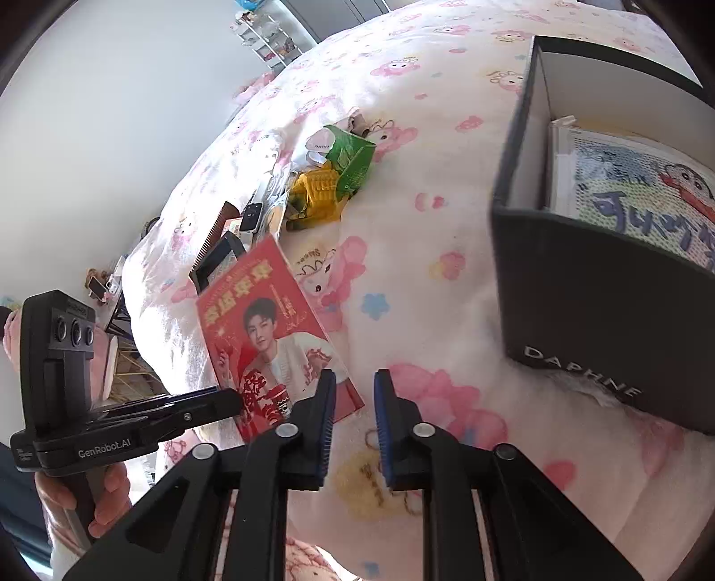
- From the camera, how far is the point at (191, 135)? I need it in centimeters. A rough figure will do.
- About 149 cm.
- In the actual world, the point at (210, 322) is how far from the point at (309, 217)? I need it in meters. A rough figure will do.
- About 0.15 m.
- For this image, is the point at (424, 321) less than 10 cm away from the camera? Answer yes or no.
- No.
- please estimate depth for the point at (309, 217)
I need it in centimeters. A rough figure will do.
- About 27 cm.
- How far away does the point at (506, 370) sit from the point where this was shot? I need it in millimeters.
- About 127 mm.
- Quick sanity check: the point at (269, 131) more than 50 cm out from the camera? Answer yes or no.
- No.
